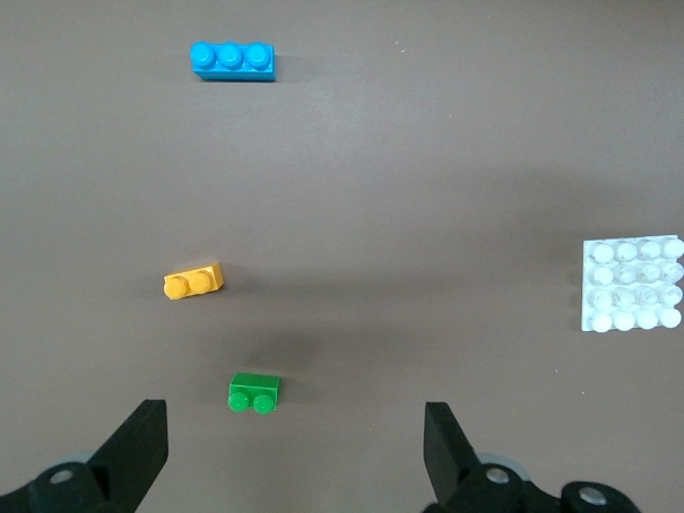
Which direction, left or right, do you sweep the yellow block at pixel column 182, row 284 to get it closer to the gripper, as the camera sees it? right
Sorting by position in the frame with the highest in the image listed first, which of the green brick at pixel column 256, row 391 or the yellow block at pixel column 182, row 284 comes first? the yellow block
